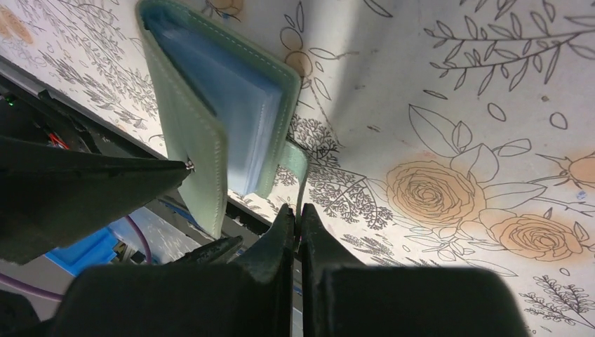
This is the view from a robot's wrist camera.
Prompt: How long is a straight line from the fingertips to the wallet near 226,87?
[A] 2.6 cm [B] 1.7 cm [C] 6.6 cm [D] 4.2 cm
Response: [C]

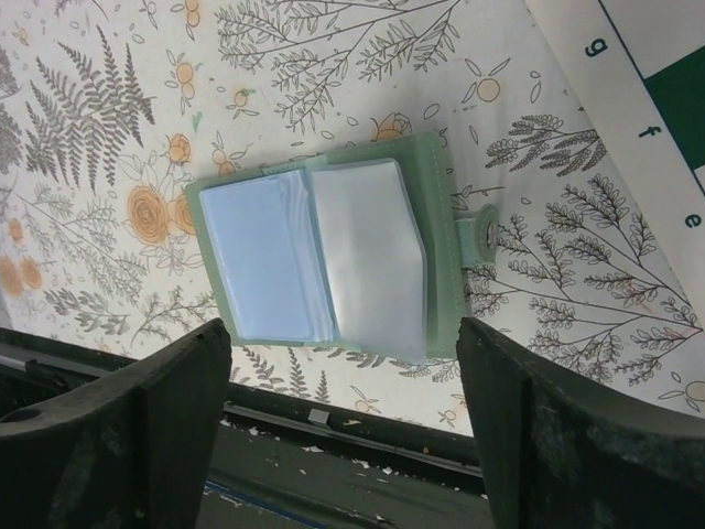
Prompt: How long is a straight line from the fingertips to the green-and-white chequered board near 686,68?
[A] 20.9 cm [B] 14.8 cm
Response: [B]

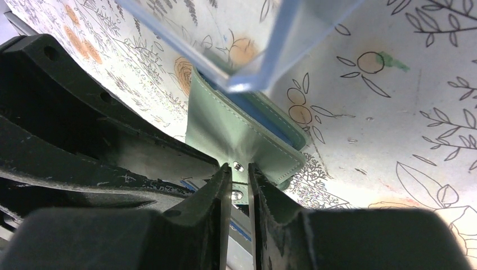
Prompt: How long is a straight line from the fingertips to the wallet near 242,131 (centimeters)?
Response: 2.7 cm.

